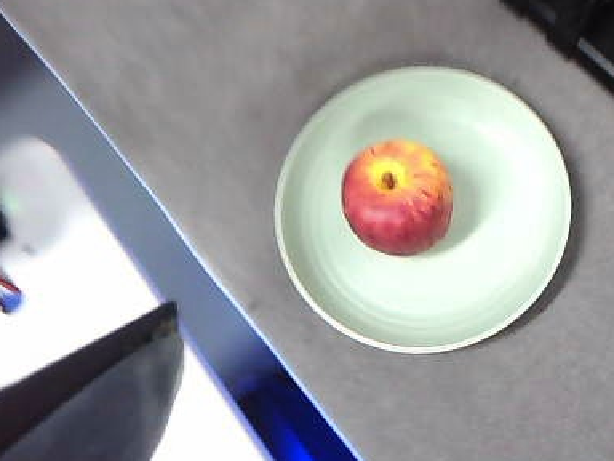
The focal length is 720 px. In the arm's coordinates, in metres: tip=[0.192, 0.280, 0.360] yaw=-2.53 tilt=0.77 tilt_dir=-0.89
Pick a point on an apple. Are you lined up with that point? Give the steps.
Apple: at (395, 186)
Where the gripper would land if lowered straight down: (445, 436)
Error right in the picture ≈ -0.029 m
Error up in the picture ≈ 0.142 m
Picture right, in the arm's axes = (cos(yaw), sin(yaw)) = (cos(-2.53), sin(-2.53)) = (-0.819, -0.574)
Picture up, in the arm's axes = (-sin(yaw), cos(yaw)) = (0.574, -0.819)
Move = error right × picture right + error up × picture up = -0.029 × (-0.819, -0.574) + 0.142 × (0.574, -0.819) = (0.105, -0.100) m
Goal = tip + move = (0.192, 0.280) + (0.105, -0.100) = (0.297, 0.180) m
Distance to move = √(0.105² + (-0.100)²) = 0.145 m
Lined up (within 0.02 m)? 0.145 ≥ 0.02, so no
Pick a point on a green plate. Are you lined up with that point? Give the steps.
Green plate: at (445, 298)
Where the gripper would land if lowered straight down: (445, 436)
Error right in the picture ≈ 0.001 m
Error up in the picture ≈ 0.086 m
Picture right, in the arm's axes = (cos(yaw), sin(yaw)) = (cos(-2.53), sin(-2.53)) = (-0.819, -0.574)
Picture up, in the arm's axes = (-sin(yaw), cos(yaw)) = (0.574, -0.819)
Move = error right × picture right + error up × picture up = 0.001 × (-0.819, -0.574) + 0.086 × (0.574, -0.819) = (0.049, -0.071) m
Goal = tip + move = (0.192, 0.280) + (0.049, -0.071) = (0.241, 0.209) m
Distance to move = √(0.049² + (-0.071)²) = 0.086 m
Lined up (within 0.02 m)? 0.086 ≥ 0.02, so no
